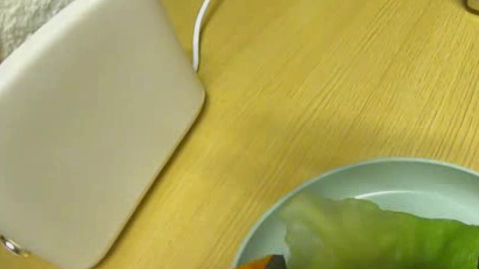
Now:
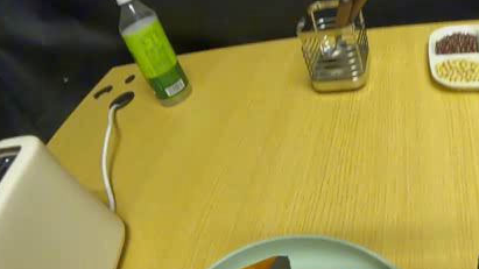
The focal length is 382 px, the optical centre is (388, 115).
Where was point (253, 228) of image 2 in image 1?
[373, 139]
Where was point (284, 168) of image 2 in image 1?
[424, 80]
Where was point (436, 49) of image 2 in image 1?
out of view
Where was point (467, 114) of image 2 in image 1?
out of view
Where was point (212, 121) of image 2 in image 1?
[342, 10]
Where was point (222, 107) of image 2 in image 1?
out of view
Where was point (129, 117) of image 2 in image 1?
out of view
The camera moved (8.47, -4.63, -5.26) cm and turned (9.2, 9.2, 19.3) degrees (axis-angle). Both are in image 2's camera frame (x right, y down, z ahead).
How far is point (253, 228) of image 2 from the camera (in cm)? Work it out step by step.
Match in image 1: (373, 139)
Lens distortion: too large to triangulate
Estimated depth ≈ 33.3 cm
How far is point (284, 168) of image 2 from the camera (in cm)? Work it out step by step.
Match in image 1: (424, 80)
Lens distortion: too large to triangulate
Estimated depth ≈ 39.9 cm
